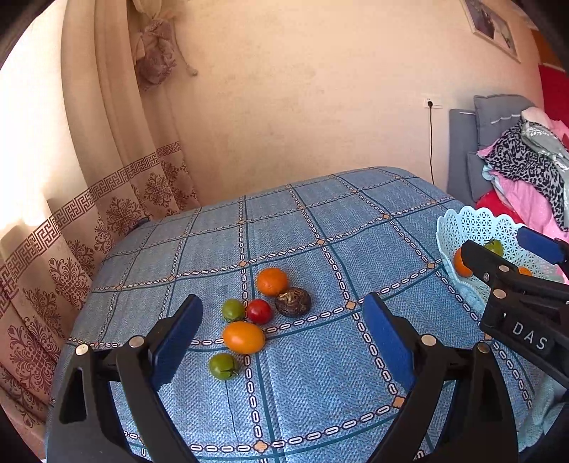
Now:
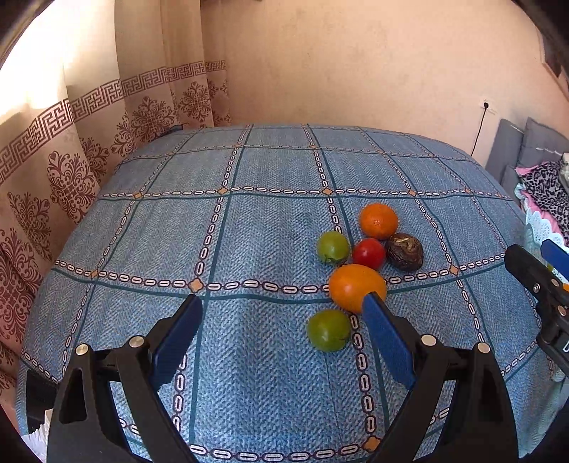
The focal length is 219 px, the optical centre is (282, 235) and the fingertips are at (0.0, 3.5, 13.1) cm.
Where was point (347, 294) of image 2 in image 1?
[231, 342]
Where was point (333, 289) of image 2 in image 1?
[224, 340]
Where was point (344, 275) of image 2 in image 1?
[229, 331]
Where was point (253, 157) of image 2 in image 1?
[193, 245]
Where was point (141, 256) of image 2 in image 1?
[124, 330]
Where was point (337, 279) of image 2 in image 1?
[226, 333]
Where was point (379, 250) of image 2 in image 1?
[263, 306]
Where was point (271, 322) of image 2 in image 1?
[194, 363]
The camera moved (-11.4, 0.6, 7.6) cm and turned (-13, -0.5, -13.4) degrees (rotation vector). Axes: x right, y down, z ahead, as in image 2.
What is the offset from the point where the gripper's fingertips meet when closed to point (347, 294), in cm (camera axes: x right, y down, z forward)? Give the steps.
Match in image 1: (231, 342)
Lens distortion: too large to triangulate
Estimated depth ≈ 14.2 cm
Right of the camera ≈ 4.5 cm
Down from the camera ≈ 4.1 cm
Offset = (right, down, depth) - fingertips = (4.5, 4.1, 14.2) - (0.0, 3.5, 13.1) = (4.5, 0.6, 1.1) cm
Between the fingers? maybe
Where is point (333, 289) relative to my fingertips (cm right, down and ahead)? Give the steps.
Match in image 1: (224, 340)
Lens distortion: too large to triangulate
Estimated depth ≈ 14.8 cm
Right of the camera ≈ 3.6 cm
Down from the camera ≈ 3.8 cm
Offset = (right, down, depth) - fingertips = (3.6, 3.8, 14.8) - (0.0, 3.5, 13.1) = (3.6, 0.3, 1.7) cm
Between the fingers? no
